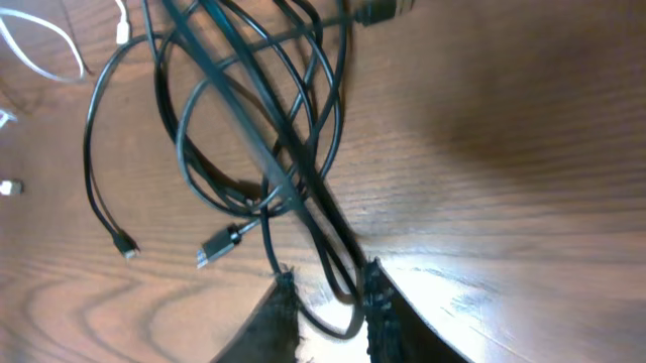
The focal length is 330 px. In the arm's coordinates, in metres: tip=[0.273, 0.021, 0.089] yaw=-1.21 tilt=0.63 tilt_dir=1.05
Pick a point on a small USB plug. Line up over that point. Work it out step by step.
Small USB plug: at (220, 243)
Spot straight below the gripper: (396, 247)
Gap right in the picture: about -0.129 m
Gap up in the picture: about -0.007 m
Picture right, in the arm's axes = (cos(yaw), sin(yaw)) = (cos(-1.21), sin(-1.21)) = (0.353, -0.936)
Picture up, in the arm's axes = (-sin(yaw), cos(yaw)) = (0.936, 0.353)
Move = gap right * picture right + gap up * picture up = -0.129 * (0.353, -0.936) + (-0.007) * (0.936, 0.353) = (-0.052, 0.118) m
Target = tip + move = (0.273, 0.021) + (-0.052, 0.118) = (0.221, 0.139) m
Length of the move = sqrt((-0.052)^2 + 0.118^2) = 0.129 m
Lined up already (within 0.02 m)? 0.129 >= 0.02, so no
